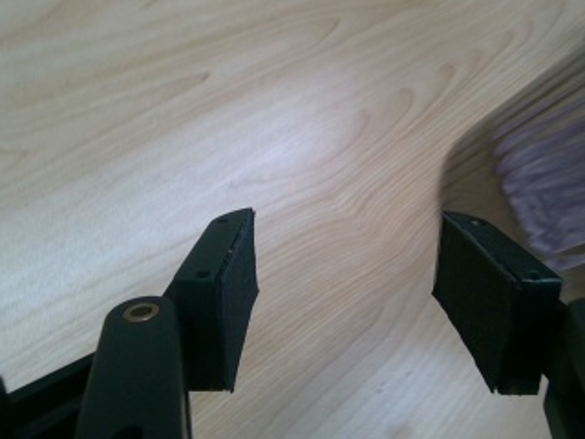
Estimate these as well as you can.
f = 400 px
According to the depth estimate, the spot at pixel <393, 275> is 0.21 meters from the camera.
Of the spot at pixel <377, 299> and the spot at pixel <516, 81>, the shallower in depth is the spot at pixel <377, 299>.
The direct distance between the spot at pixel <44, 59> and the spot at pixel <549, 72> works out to 0.25 meters.
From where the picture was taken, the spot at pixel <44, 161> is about 0.17 meters away.
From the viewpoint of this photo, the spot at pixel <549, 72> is 0.20 meters away.
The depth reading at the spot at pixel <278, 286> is 0.19 meters.
